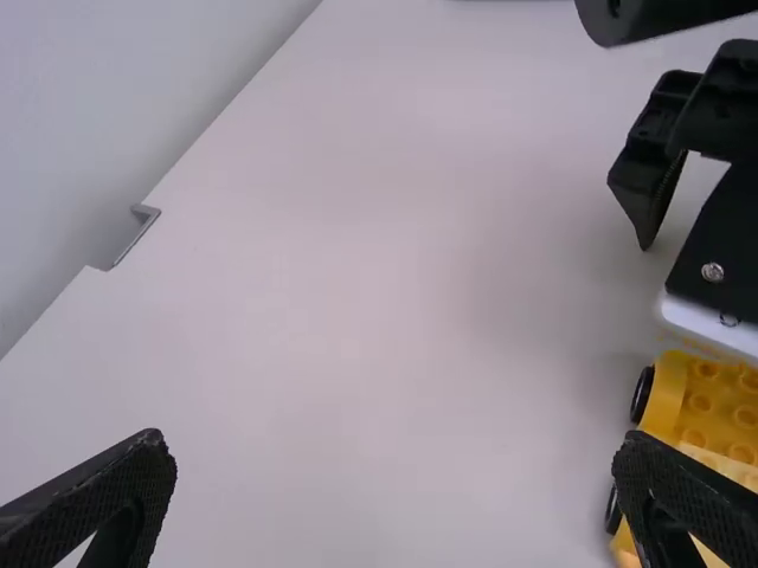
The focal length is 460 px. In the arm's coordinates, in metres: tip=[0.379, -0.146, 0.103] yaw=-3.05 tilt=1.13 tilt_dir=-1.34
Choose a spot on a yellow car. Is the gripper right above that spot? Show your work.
Yellow car: at (699, 415)
Spot straight below the gripper: (479, 551)
Error right in the picture ~ 0.098 m
Error up in the picture ~ 0.043 m
Picture right, in the arm's axes = (cos(yaw), sin(yaw)) = (cos(-3.05), sin(-3.05)) = (-0.996, -0.091)
Picture up, in the arm's axes = (-sin(yaw), cos(yaw)) = (0.091, -0.996)
Move = error right * picture right + error up * picture up = 0.098 * (-0.996, -0.091) + 0.043 * (0.091, -0.996) = (-0.094, -0.052) m
New position = tip + move = (0.379, -0.146) + (-0.094, -0.052) = (0.285, -0.198) m
Distance to move = sqrt((-0.094)**2 + (-0.052)**2) = 0.107 m
Lined up (within 0.02 m)? 0.107 >= 0.02, so no
